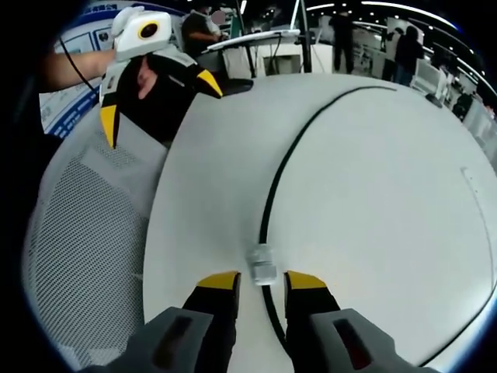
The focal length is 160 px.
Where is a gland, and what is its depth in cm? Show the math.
Location: (260, 264)
Edges: (249, 268), (273, 262)
Apparent size = sqrt((273 - 249)**2 + (268 - 262)**2) = 25 px
Actual size ~ 1.8 cm
Distance from the camera = focal length * actual size / apparent size = 160 * 1.8 / 25 = 11.5 cm
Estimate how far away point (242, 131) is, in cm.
24.4
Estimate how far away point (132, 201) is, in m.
0.191
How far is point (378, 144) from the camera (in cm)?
18.8
